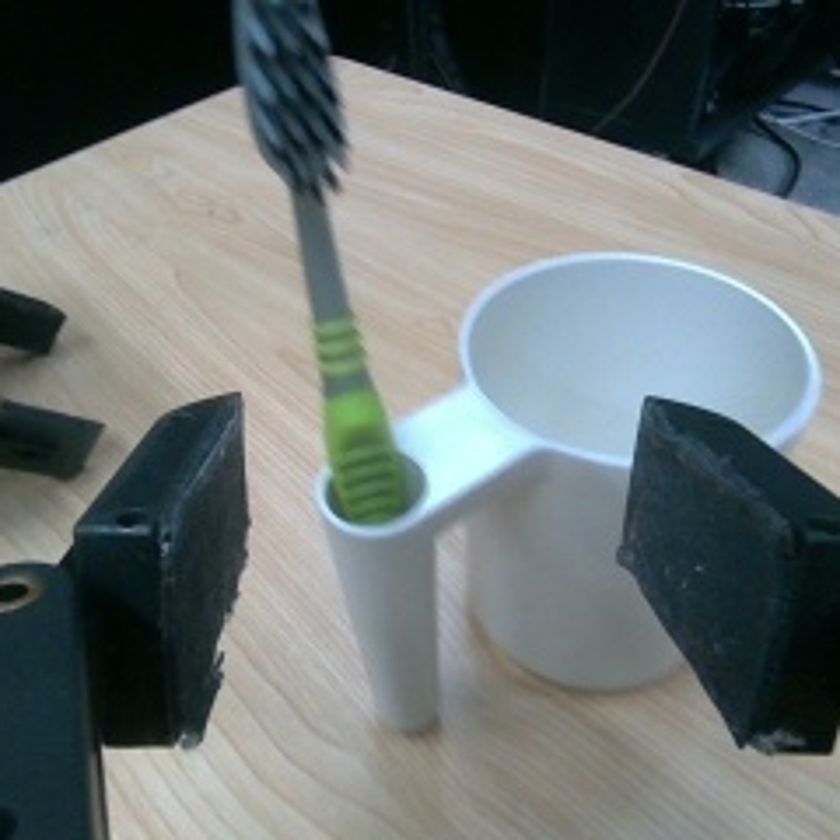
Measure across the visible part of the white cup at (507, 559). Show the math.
True size ≈ 13.9 cm
Edge pixels: (378, 706), (747, 289)
Size in the image = √((747 − 378)² + (706 − 289)²) = 557 px
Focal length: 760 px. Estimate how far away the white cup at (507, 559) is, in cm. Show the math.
Depth = focal length × true size ÷ size in the image = 760 × 13.9 ÷ 557 = 19.0 cm
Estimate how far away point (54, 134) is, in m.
0.996
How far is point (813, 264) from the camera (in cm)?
34.4
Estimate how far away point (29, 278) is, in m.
0.400
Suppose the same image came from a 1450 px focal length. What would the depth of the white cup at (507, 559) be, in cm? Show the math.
Depth = focal length × true size ÷ size in the image = 1450 × 13.9 ÷ 557 = 36.2 cm
